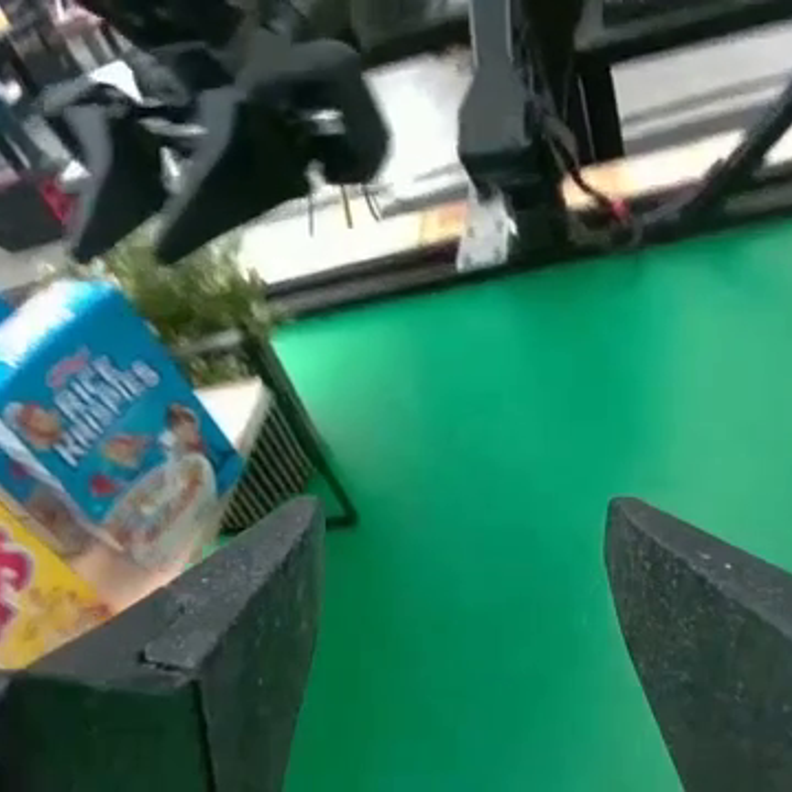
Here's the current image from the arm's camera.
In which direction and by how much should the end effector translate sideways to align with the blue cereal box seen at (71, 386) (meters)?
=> Something like 0.147 m left.
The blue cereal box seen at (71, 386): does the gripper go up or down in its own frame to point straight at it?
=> It's down in the gripper's frame.
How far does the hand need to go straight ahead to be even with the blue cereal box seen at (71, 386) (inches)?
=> 7.1 in from the fingertips.
